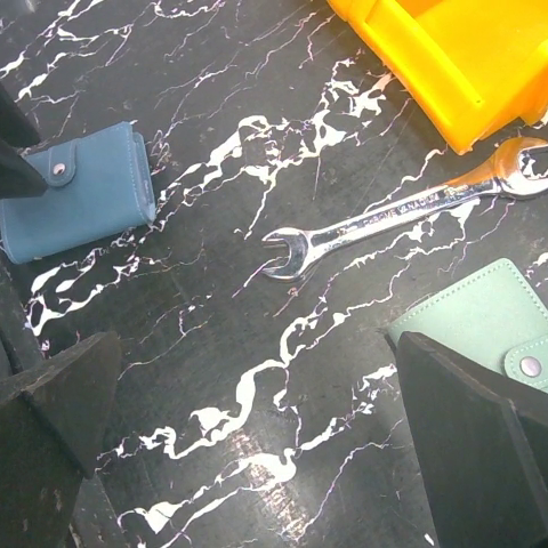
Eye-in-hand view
Prompt: Hooking the pouch and towing it leftward across the picture would take it which way, away from the centre or toward the centre?
A) away from the centre
B) toward the centre
Response: B)

Prompt: If a rail moved the gripper sideways until it reached the pouch, would it carry the gripper right or left in the camera image?
A) left
B) right
Response: B)

